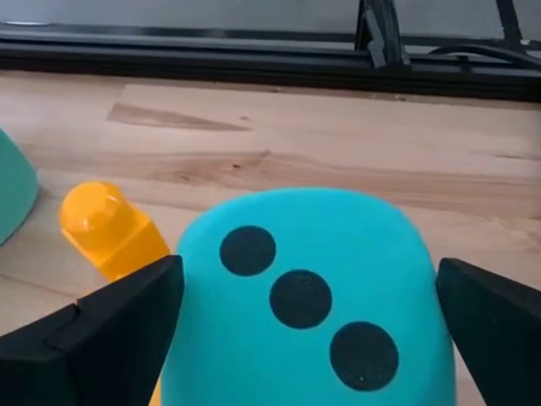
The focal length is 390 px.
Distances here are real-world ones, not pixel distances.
Going straight from point 236,64 to point 448,139 covers 15.4cm.
Going straight from point 93,306 to point 237,361 covers 4.2cm.
Going straight from point 140,325 to point 407,202 covers 17.7cm.
Seen from the camera, point 236,64 lies at a depth of 28.2cm.
Measured from the camera, point 387,328 is 10.1cm away.
